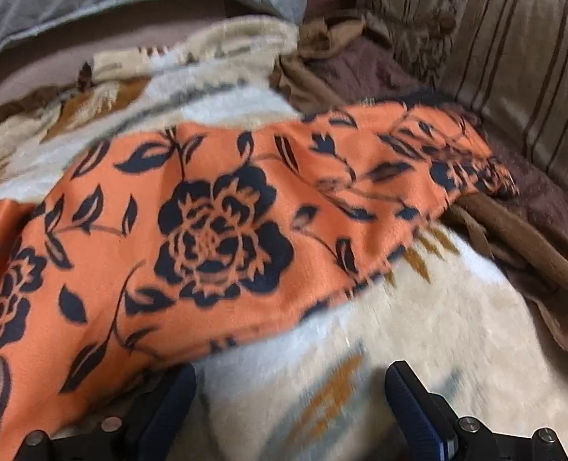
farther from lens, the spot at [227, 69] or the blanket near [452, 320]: The spot at [227, 69].
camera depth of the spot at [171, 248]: 10.8 centimeters.
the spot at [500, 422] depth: 8.6 centimeters.
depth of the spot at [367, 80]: 27.6 centimeters.
